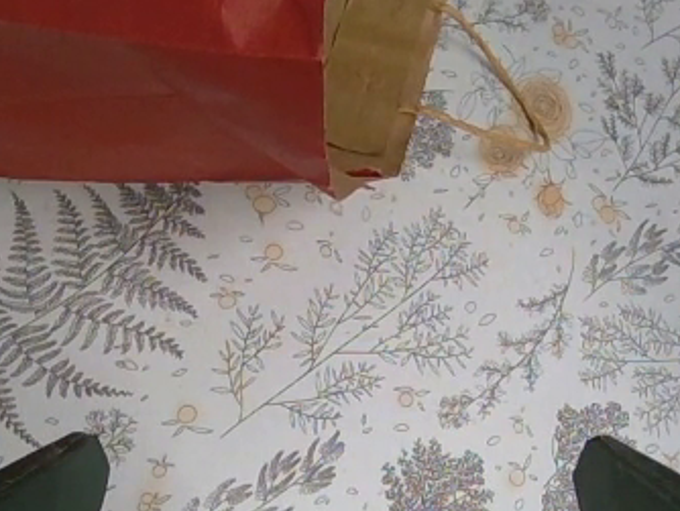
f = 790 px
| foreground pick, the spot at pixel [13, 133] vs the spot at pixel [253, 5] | the spot at pixel [253, 5] |
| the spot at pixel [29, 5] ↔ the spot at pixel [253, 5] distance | 2.0 inches |
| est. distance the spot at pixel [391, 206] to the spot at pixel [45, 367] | 7.3 inches |
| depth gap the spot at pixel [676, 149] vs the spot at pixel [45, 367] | 6.0 inches |
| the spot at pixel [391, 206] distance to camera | 16.3 inches |
